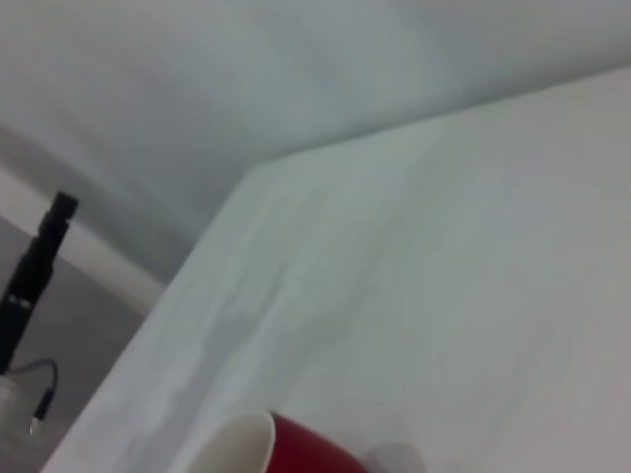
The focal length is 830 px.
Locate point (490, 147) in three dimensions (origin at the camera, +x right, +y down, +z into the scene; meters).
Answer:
(0.125, -0.064, 0.600)

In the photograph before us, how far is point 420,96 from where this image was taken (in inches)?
28.48

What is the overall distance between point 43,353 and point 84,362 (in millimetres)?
86

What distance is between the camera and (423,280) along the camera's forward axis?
0.554 metres

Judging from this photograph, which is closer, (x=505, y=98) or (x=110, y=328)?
(x=505, y=98)

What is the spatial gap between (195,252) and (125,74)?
9.44 inches

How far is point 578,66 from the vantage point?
0.590 metres

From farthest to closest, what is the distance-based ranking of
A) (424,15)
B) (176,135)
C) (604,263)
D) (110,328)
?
(110,328)
(176,135)
(424,15)
(604,263)

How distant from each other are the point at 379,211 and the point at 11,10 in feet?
1.982

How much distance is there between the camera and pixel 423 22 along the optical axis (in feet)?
2.098

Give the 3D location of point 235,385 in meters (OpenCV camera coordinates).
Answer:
(-0.065, 0.120, 0.665)

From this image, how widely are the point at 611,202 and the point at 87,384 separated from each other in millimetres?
1425

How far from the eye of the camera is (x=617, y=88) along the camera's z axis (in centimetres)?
52.9

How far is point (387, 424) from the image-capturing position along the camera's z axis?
0.487 m

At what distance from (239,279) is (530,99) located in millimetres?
329

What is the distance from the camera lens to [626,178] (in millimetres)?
466

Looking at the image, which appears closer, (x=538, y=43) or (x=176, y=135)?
(x=538, y=43)

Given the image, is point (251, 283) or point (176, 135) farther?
point (176, 135)

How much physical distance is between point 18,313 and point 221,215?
1.163 feet

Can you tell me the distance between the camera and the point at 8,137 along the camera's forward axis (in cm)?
149.0

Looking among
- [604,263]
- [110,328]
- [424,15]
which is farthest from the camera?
[110,328]

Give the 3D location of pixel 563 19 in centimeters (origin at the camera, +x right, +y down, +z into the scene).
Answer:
(16.5, -14.5, 56.4)

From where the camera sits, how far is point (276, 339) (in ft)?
2.169
